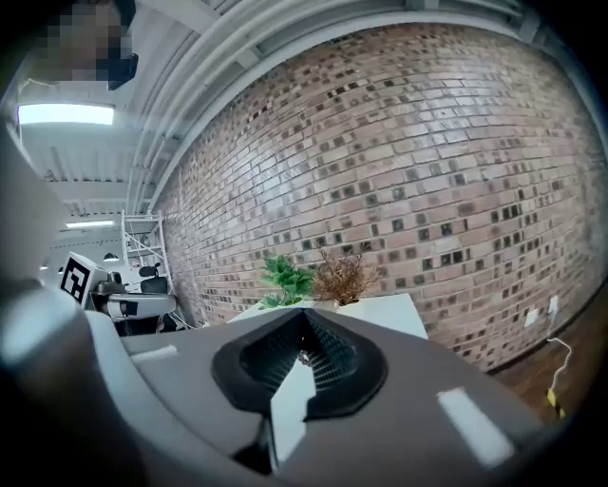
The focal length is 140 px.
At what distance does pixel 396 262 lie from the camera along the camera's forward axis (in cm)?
51.5

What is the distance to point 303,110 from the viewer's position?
0.610 m

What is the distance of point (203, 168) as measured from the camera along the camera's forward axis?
3.393 feet

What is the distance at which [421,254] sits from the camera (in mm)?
469

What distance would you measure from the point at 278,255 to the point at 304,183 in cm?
39.3

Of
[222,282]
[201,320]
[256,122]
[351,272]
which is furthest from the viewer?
[201,320]

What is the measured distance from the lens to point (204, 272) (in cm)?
114.7

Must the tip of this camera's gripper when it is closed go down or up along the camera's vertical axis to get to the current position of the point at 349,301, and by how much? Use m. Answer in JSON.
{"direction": "down", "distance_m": 0.137}

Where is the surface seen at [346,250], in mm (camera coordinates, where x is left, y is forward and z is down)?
(-184, 603, 43)

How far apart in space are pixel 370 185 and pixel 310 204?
0.899ft

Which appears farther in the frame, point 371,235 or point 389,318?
point 371,235

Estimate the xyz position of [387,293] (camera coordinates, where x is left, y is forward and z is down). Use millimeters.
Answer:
(-356, 540, 225)

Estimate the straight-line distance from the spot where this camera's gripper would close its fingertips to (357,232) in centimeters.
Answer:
52.9

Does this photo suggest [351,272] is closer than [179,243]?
Yes

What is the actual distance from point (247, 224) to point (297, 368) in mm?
765

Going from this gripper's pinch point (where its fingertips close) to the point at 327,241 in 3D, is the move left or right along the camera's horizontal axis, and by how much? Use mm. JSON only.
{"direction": "right", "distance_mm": 113}

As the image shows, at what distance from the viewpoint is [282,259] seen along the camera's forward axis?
538 millimetres

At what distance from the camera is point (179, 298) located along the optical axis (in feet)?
5.481

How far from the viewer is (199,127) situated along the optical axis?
1.056m

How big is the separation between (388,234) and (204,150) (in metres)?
1.552

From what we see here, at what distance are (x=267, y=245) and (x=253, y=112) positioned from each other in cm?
91.1

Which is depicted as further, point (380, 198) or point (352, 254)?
point (352, 254)

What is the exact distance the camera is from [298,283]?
1.753 ft

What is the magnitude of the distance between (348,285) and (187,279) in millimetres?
1805

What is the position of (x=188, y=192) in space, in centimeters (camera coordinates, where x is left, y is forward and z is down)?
(117.1, 119.0, -48.9)

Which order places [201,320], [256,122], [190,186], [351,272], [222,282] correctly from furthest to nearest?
[201,320]
[190,186]
[222,282]
[256,122]
[351,272]

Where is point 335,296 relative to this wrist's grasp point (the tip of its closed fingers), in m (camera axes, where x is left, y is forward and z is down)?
(-0.109, 0.325, 0.124)
